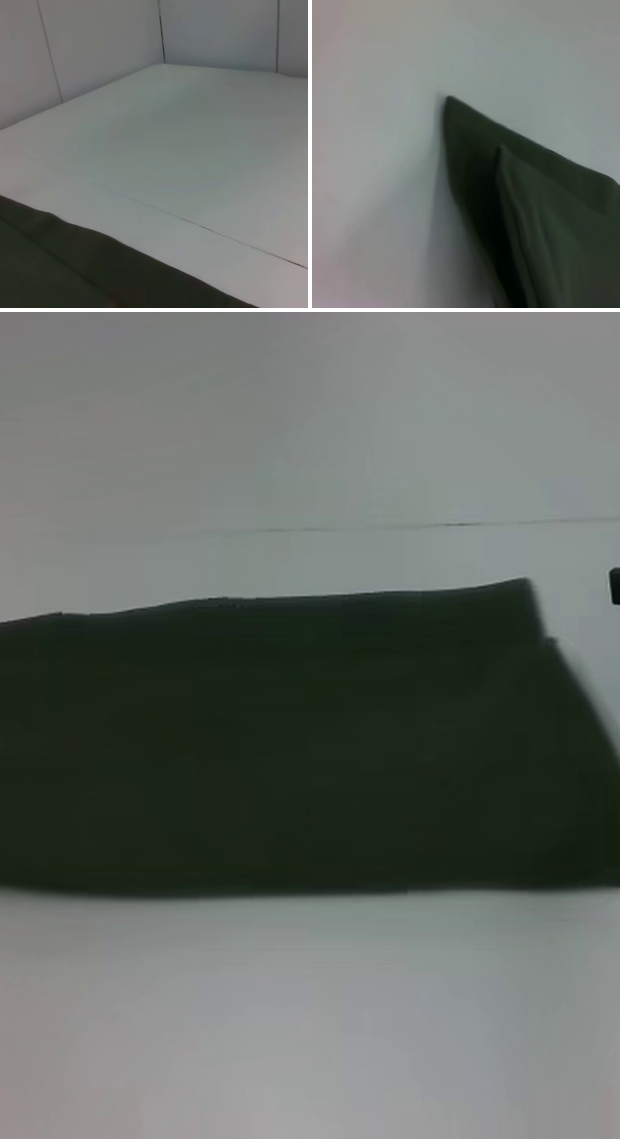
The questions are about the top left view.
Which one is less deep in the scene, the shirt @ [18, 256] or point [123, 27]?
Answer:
The shirt @ [18, 256]
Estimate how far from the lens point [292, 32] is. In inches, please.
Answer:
34.3 in
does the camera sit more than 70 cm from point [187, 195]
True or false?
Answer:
False
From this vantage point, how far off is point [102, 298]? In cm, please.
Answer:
38.5 cm
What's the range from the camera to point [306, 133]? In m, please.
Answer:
0.648 m
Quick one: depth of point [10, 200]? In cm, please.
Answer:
57.3 cm
